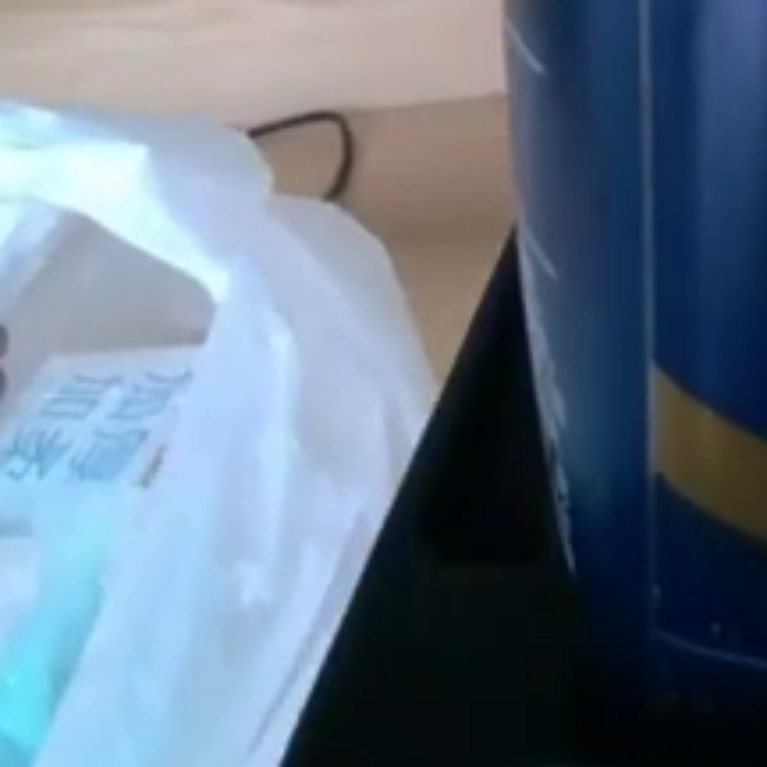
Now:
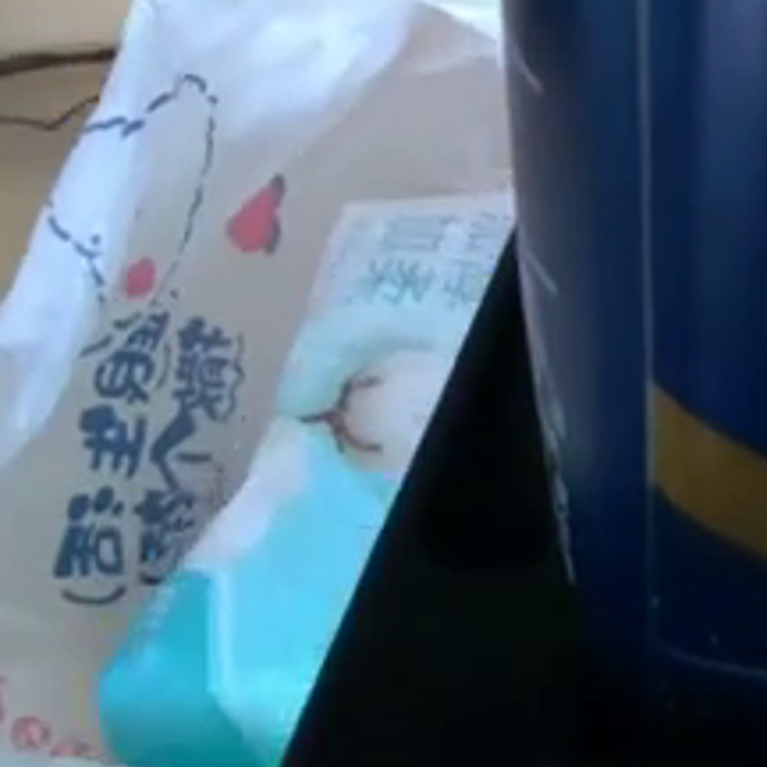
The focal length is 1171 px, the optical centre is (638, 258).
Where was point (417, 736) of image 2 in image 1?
on the gripper
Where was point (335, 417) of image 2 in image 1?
out of view
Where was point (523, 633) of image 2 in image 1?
on the gripper
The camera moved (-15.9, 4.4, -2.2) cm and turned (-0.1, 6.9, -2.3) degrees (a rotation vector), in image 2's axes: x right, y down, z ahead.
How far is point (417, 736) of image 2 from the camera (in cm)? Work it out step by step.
In image 1: it moves with the camera, so can't triangulate
Depth by eye ≈ 6.7 cm
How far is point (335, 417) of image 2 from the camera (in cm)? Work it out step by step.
In image 1: out of view, so can't triangulate
Depth by eye ≈ 30.6 cm
